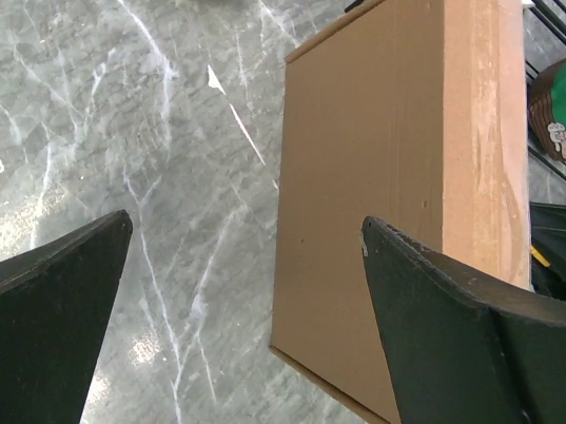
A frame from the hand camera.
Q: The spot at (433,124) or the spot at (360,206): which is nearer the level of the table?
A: the spot at (360,206)
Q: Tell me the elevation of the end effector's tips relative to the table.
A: 0.196 m
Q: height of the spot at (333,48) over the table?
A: 0.080 m
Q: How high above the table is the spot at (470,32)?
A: 0.185 m
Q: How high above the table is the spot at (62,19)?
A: 0.000 m
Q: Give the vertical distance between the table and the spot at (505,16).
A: 0.186 m
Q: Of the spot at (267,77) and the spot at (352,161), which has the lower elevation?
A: the spot at (267,77)
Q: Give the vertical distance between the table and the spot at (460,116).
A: 0.185 m
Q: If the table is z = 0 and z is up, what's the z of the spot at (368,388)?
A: 0.131 m
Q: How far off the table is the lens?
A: 0.336 m
